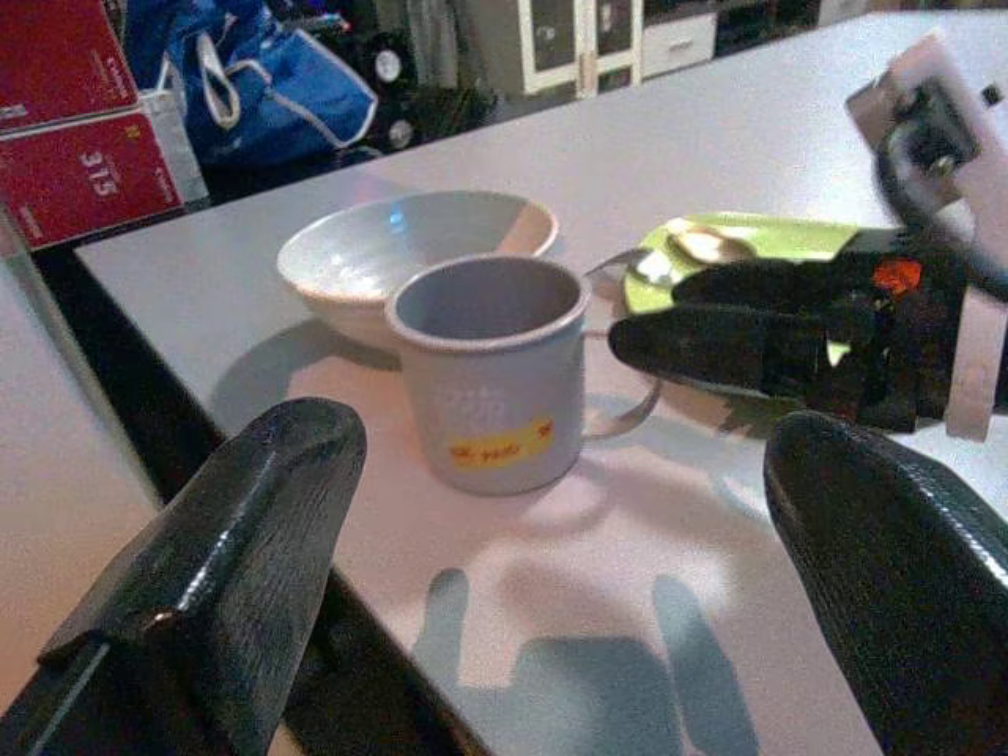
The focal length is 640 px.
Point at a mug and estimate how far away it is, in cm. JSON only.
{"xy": [495, 416], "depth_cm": 24.3}
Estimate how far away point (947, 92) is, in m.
0.15
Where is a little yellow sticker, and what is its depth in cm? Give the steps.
Location: (501, 449)
Opposite edges: (453, 460), (553, 434)
Size in pixels = √((553 - 453)² + (460 - 434)²) = 103 px
Real size ≈ 4.2 cm
Distance = focal length · real size / size in pixels = 640 · 4.2 / 103 = 26.1 cm
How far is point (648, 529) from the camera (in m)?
0.24
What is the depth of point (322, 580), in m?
0.09
